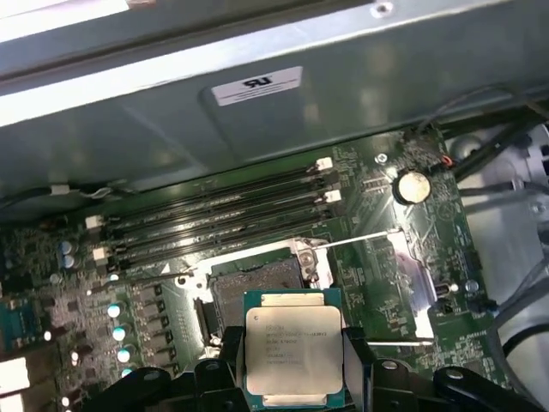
Is it more than 4 inches from the camera to the thin locking levers located at (364, 236)?
Yep
Tell me the distance between the camera and the cpu cover located at (415, 279). Report lengths in inches.
8.6 inches
If I'm looking through this camera, how far away is the spot at (249, 391)? Report lengths in inches.
5.9 inches
Estimate depth: the spot at (107, 347). Report lengths in inches.
8.7 inches
Estimate, in the real 3D scene, the distance from the thin locking levers located at (364, 236) to the spot at (165, 292). Report lengths in inches.
5.3 inches
From where this photo was taken, how far away is the spot at (316, 318)? Report lengths in inches.
6.0 inches
